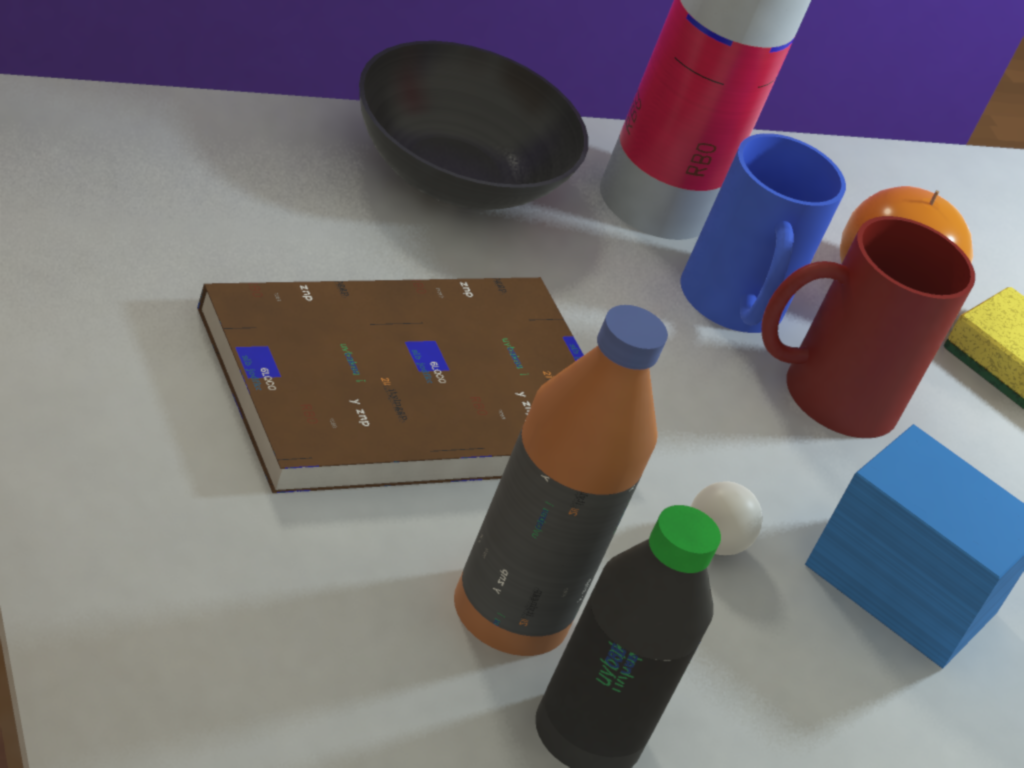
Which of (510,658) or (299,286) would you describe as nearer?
(510,658)

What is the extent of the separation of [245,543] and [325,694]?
100mm

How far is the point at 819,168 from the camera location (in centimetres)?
140.1

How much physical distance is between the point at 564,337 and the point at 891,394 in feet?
0.64

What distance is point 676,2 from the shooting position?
4.564ft

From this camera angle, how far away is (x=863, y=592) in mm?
1252

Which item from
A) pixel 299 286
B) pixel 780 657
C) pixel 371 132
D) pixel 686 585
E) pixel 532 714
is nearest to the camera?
pixel 686 585

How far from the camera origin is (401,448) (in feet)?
3.98

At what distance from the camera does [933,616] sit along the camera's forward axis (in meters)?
1.23

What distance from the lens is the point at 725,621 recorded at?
121.8 centimetres

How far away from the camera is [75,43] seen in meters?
1.60

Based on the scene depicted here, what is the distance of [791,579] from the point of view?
1.26m

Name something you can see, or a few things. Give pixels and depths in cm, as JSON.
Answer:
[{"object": "bowl", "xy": [470, 124], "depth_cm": 147.7}]

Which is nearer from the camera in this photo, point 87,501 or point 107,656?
point 107,656

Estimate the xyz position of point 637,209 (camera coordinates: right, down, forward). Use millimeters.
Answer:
(79, -110, 1454)

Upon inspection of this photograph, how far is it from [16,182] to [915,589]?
0.55 meters

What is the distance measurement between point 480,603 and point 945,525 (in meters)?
0.26

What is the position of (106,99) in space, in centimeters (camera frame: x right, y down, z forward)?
(-24.5, -17.2, 139.5)
